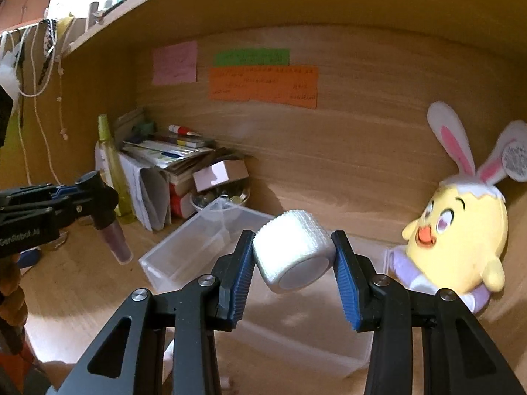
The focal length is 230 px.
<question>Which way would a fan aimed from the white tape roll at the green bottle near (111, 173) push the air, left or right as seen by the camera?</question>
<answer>left</answer>
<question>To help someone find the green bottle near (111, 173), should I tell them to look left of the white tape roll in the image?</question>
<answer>yes</answer>
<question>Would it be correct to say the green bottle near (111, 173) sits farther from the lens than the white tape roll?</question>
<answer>yes</answer>
